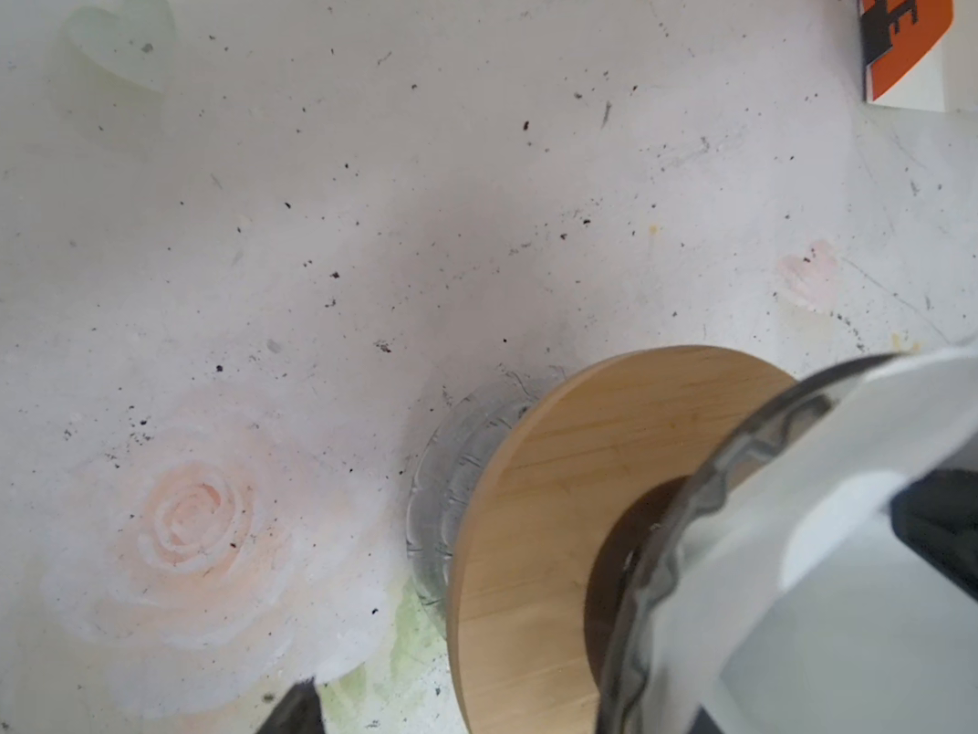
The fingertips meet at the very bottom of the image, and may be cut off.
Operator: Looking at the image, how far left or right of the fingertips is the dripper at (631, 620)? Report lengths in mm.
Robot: right by 19 millimetres
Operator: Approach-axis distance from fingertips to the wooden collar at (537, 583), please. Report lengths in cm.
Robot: about 4.1 centimetres
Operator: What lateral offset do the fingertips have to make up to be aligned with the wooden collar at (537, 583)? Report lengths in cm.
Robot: right by 1.2 centimetres
